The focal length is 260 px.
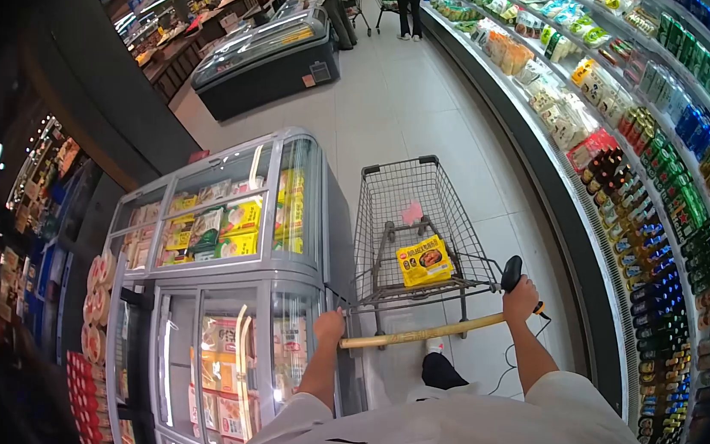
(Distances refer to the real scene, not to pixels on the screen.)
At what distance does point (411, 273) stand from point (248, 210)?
926 mm

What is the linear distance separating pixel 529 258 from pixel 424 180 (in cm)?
101.6

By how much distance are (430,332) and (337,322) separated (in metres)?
0.240

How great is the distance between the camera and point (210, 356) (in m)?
1.044

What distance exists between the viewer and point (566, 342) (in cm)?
118.9

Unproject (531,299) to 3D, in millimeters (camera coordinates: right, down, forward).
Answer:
(432, 200, 524)

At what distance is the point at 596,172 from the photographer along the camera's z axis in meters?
0.999

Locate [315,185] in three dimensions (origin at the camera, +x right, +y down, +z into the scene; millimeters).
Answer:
(-193, -176, 1261)

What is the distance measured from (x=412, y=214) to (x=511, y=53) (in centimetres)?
171.8

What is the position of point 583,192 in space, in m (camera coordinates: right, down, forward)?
(1.374, -0.153, 1.134)

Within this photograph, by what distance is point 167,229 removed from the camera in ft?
4.992

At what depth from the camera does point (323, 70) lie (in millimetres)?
2728

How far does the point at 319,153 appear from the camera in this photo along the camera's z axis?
136.0cm

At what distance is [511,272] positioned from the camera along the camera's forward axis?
587mm

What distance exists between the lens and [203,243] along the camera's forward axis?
1.382m

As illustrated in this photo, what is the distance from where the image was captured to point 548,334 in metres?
1.288

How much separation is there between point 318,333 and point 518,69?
231.7 centimetres
